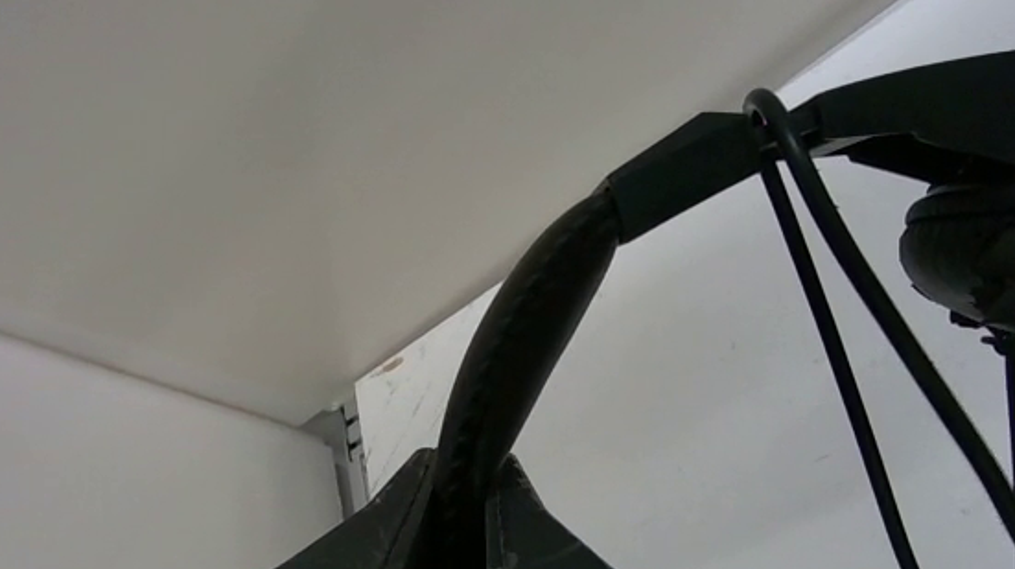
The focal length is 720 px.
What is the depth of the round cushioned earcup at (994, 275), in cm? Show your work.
Physical size: about 2.4 cm
Endpoints: (994, 183), (994, 328)
Size in the image = 328 - 183 = 145 px
Depth = focal length * physical size / size in the image = 720 * 2.4 / 145 = 11.9 cm
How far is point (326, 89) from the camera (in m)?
0.48
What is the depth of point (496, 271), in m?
0.67
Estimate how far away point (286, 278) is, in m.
0.62
